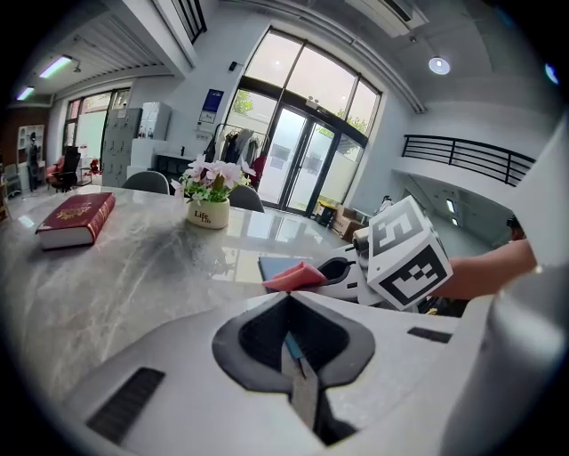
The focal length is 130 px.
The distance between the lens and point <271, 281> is 20 cm.
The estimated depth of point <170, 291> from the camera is 16 cm.
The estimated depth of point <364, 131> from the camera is 304 cm.
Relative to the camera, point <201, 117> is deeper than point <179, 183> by 164 cm.
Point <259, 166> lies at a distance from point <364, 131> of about 323 cm.
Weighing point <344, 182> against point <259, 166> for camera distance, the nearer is point <259, 166>.
